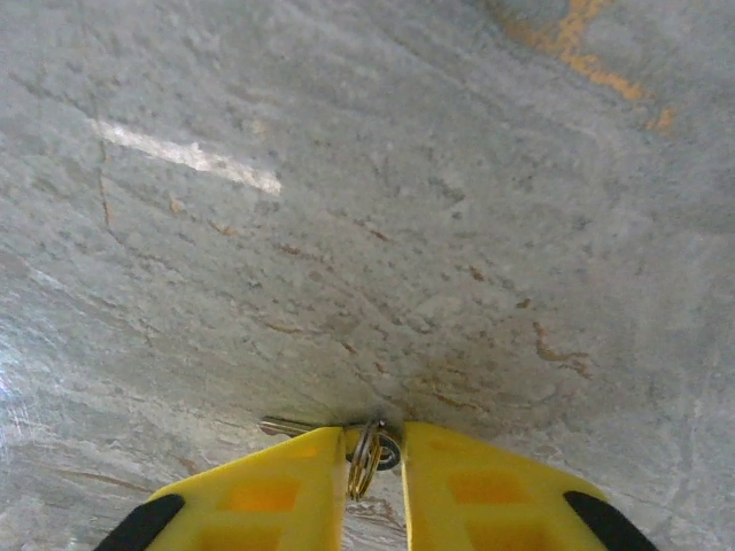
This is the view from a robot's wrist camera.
Looking at this photo, would you say point (637,260) is nearer to the camera than point (355,489)?
Yes
Looking at this photo, would you say point (603,115) is nearer to the camera than point (141,400)?
Yes
Looking at this photo, would you say point (126,377) is nearer to the camera than point (232,192)?
No
Kindly provide the distance between point (355,489) and point (414,449). Answer in centimetres. Number only.
2
how far away is point (414,449) from the camera in this shot
Answer in centimetres. Number only.
8
What's the distance between point (232,192) and point (126,377) in centimetres? Number only.
5
